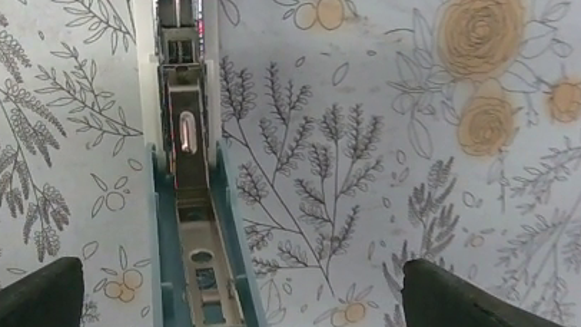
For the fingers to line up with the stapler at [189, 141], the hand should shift two centimetres to the left.
